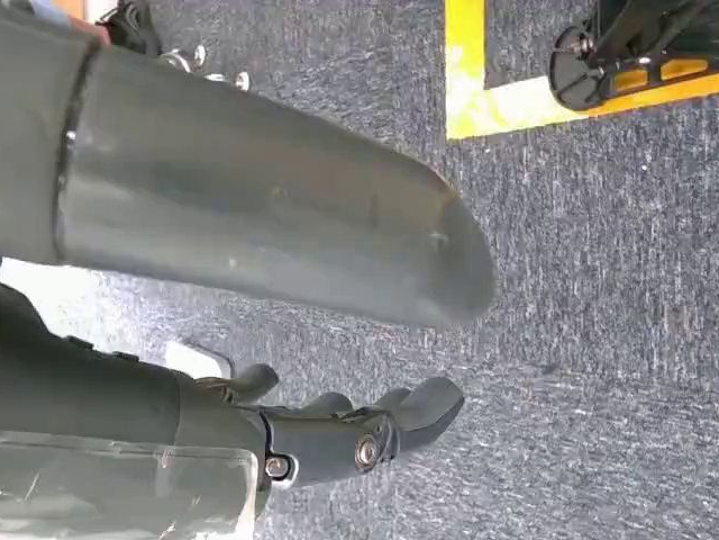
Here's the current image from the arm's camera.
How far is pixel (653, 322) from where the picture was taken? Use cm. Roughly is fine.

51 cm.

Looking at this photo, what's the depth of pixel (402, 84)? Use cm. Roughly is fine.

68 cm.

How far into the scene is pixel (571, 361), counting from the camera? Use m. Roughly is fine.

0.56 m.

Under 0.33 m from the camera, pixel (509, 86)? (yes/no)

No.

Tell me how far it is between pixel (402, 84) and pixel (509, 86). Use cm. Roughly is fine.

16 cm.

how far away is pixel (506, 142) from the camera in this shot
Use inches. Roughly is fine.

23 in.

